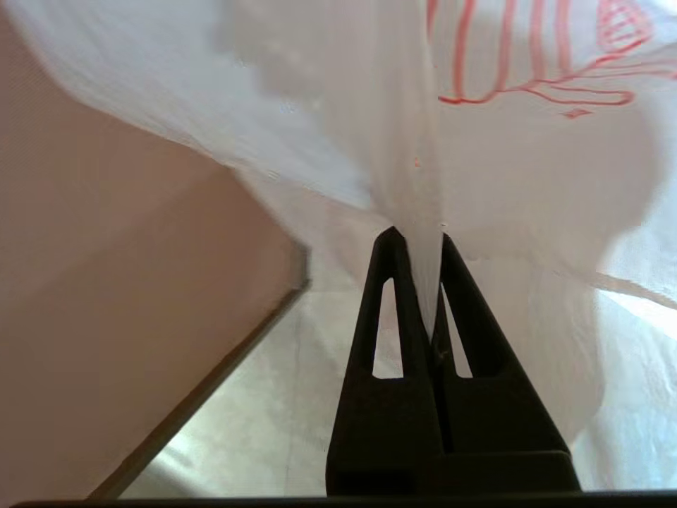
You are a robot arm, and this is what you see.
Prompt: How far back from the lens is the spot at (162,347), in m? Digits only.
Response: 0.424

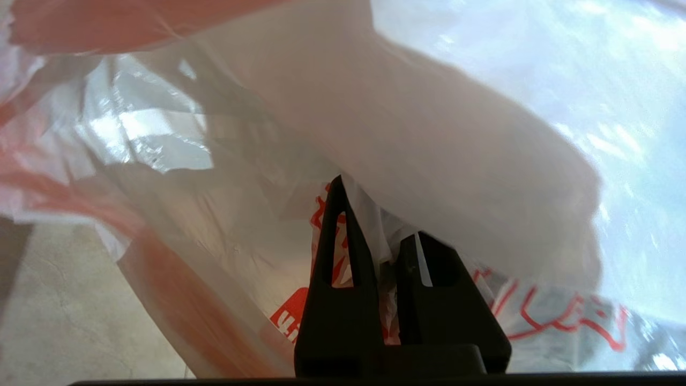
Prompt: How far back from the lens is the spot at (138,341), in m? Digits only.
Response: 0.434

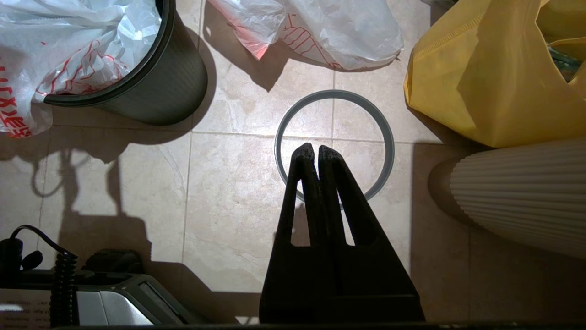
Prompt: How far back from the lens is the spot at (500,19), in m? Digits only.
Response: 0.417

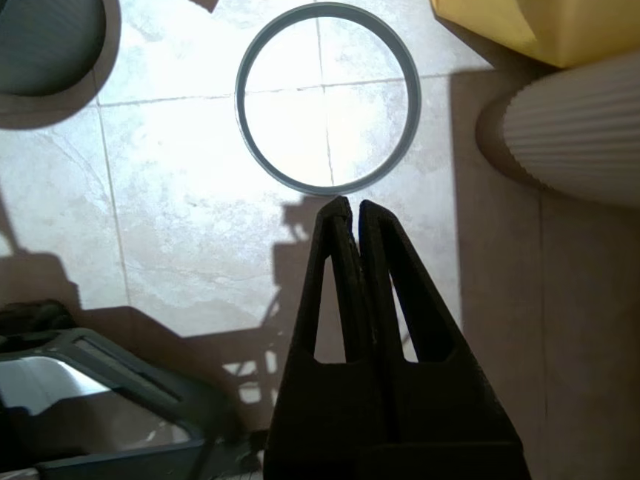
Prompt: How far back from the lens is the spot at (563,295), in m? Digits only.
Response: 0.724

